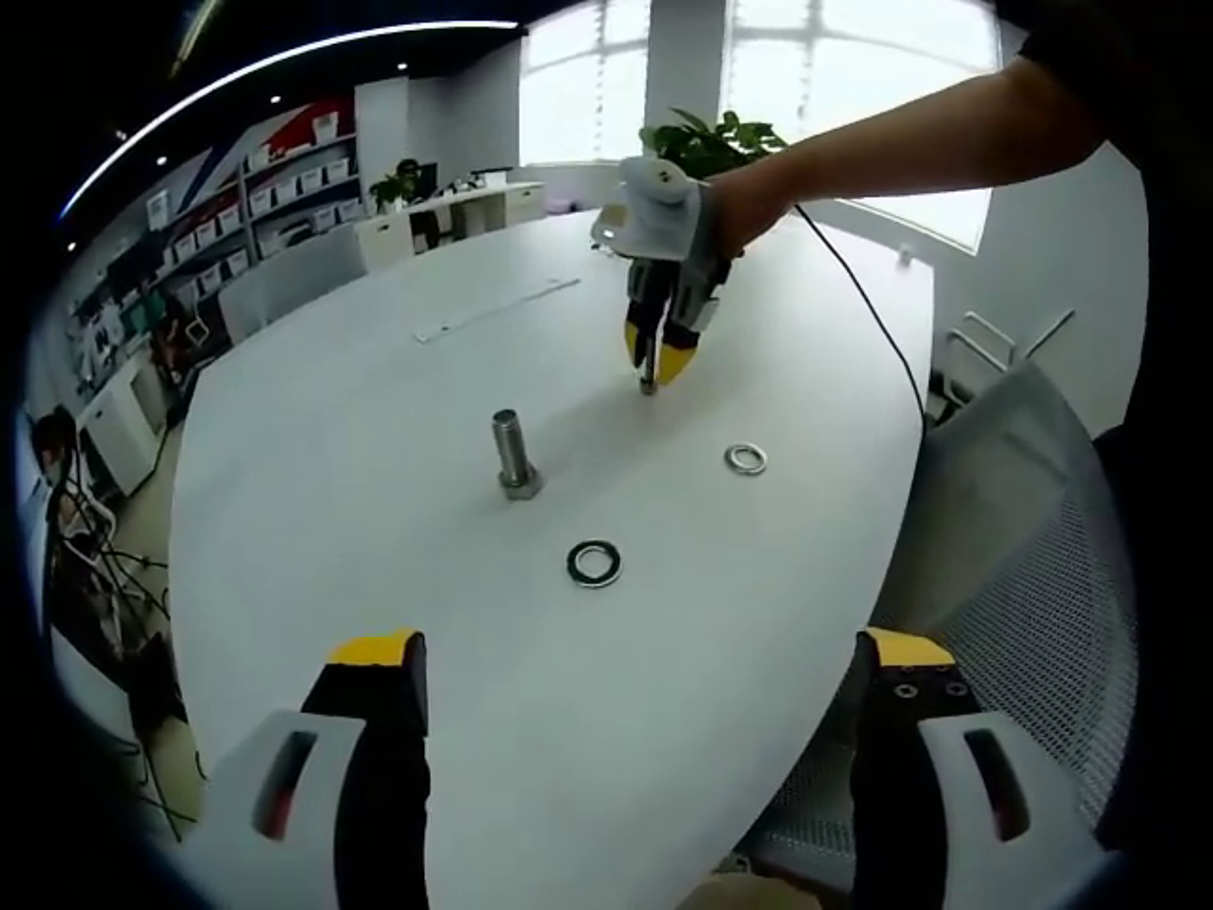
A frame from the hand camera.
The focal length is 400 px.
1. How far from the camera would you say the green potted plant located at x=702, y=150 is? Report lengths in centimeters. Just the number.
69.3
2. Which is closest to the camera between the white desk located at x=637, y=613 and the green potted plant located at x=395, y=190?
white desk
